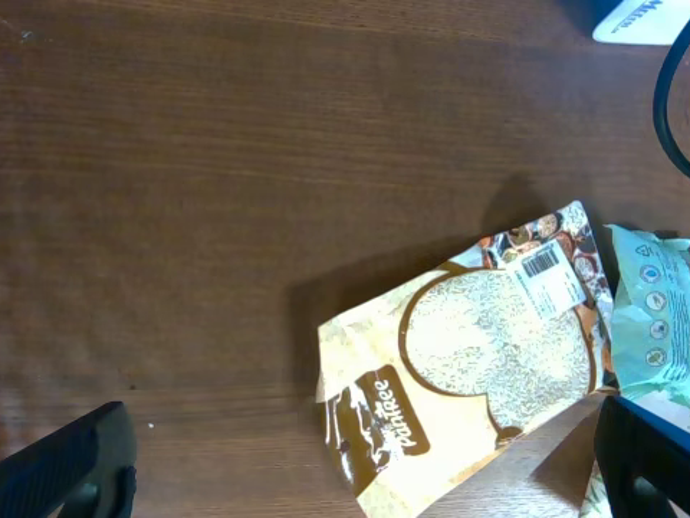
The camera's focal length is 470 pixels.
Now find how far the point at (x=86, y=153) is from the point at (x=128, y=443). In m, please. About 0.264 metres apart.
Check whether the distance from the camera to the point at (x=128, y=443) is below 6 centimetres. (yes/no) No.
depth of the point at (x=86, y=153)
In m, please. Somewhere near 0.307 metres.
